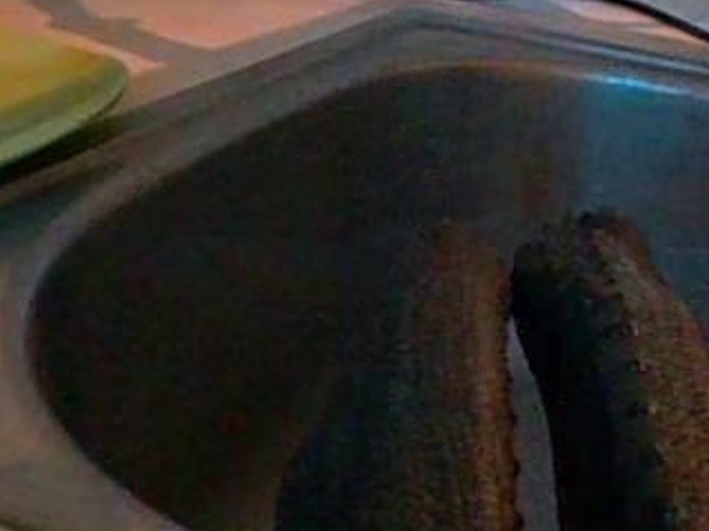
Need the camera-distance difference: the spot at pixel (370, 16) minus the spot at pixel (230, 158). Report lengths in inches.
6.2 inches
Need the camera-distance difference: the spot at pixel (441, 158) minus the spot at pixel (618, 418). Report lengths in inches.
14.4 inches
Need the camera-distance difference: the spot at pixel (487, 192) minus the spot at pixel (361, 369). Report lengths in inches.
14.7 inches
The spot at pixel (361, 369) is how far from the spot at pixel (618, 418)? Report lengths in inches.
0.8 inches
